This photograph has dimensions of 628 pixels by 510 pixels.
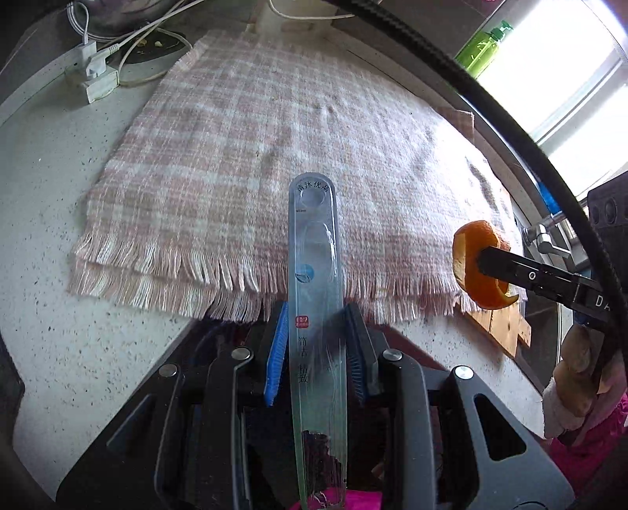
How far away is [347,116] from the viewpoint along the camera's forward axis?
14.21 inches

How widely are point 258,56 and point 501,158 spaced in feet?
2.227

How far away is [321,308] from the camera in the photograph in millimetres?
107

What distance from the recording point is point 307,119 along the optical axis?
0.331 m

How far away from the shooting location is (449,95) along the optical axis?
0.476 m

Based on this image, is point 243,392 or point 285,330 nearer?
point 243,392

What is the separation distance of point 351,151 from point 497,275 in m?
0.273

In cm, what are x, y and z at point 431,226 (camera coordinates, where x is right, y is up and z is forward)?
(16.3, 3.4, 30.3)

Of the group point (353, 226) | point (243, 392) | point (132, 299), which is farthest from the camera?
point (353, 226)

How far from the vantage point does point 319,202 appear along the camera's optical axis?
0.118 m

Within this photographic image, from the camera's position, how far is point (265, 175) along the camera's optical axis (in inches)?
9.97

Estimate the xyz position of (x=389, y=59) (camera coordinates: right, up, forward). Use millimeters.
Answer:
(212, 529, 488)

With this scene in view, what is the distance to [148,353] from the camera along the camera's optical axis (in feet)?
0.488

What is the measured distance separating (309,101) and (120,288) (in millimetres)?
380

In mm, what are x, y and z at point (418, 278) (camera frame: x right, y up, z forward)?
(119, -31, 253)

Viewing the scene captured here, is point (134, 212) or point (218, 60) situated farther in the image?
point (218, 60)

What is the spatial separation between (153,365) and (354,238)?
226 mm

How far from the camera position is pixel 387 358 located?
7.3 centimetres

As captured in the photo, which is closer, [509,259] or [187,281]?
[509,259]

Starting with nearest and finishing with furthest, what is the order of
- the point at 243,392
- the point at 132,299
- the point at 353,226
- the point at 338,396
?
the point at 243,392
the point at 338,396
the point at 132,299
the point at 353,226

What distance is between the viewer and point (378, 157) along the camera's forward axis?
13.43 inches

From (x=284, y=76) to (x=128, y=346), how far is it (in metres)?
0.483

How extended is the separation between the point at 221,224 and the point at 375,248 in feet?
0.519
